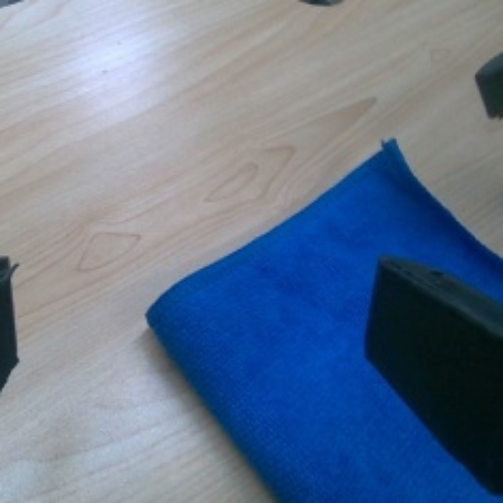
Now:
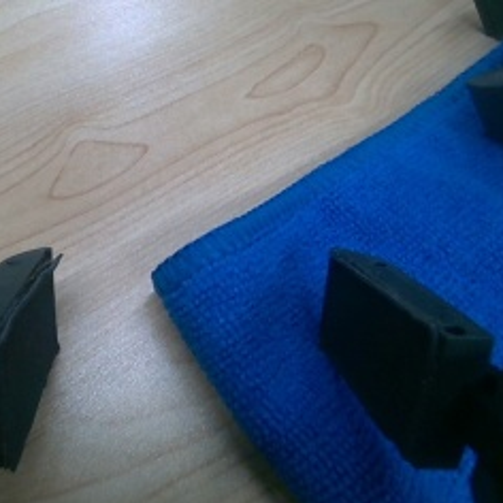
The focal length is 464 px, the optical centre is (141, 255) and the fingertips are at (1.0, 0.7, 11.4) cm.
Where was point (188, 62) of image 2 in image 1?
[166, 178]
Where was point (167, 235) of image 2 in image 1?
[154, 292]
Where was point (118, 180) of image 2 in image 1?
[121, 258]
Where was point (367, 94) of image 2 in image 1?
[285, 197]
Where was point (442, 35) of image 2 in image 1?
[337, 154]
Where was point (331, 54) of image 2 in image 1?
[262, 169]
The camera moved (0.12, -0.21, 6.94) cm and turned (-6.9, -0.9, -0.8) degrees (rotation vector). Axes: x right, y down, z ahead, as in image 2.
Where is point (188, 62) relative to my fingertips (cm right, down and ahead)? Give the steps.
Same point in image 1: (166, 178)
Lens distortion: small
Corrected for the turn = (166, 178) rotated by (6.9, 0.9, 0.8) degrees = (176, 119)
Parallax in y = 119 − 62 = 57 px
Pixels from centre = 119 − 255 = -136 px
Depth = (focal length × move down − pixels from centre × move ahead) / parallax = (464 × (-0.21) − (-136) × 6.94) / 57 = (-97.44 − (-943.84)) / 57 = 846.4 / 57 = 14.8 cm
Right of the camera = (x − centre x) × depth / focal length = (188 − 141) × 14.8 / 464 = 1.5 cm
Down from the camera = (y − centre y) × depth / focal length = (62 − 255) × 14.8 / 464 = -6.2 cm
From the fingertips = (right, down, depth) − fingertips = (1.5, -6.2, 14.8) − (1.0, 0.7, 11.4) = (0.5, -6.9, 3.4) cm
Between the fingers? no
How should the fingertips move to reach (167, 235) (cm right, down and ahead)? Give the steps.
Same point in image 1: (154, 292)
Lens distortion: small
Corrected for the turn = (154, 292) rotated by (6.9, 0.9, 0.8) degrees = (161, 236)
Parallax in x = 161 − 167 = -6 px, too small to triangulate
Depth by eye ≈ 12.0 cm
Right of the camera = (x − centre x) × depth / focal length = (167 − 141) × 12.0 / 464 = 0.7 cm
Down from the camera = (y − centre y) × depth / focal length = (235 − 255) × 12.0 / 464 = -0.5 cm
From the fingertips = (right, down, depth) − fingertips = (0.7, -0.5, 12.0) − (1.0, 0.7, 11.4) = (-0.3, -1.2, 0.6) cm
Between the fingers? maybe
